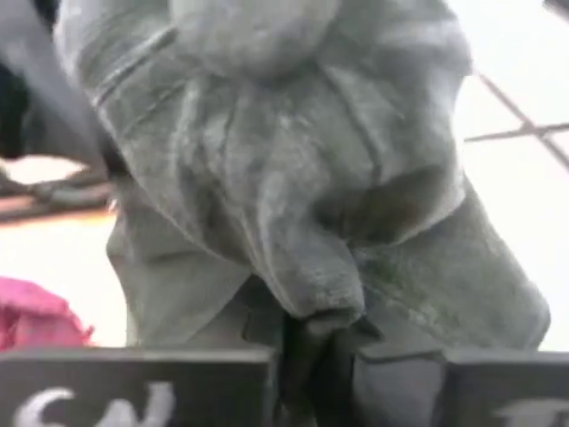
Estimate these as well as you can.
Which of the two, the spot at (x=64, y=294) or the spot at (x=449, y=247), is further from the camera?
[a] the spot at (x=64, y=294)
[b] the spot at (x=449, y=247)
a

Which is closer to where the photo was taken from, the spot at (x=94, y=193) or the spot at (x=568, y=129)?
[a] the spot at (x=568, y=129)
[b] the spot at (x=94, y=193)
b

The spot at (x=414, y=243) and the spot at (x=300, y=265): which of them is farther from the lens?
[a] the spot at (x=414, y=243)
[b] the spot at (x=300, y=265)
a

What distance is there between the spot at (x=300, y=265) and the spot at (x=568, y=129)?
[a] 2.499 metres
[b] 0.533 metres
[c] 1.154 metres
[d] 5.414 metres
a

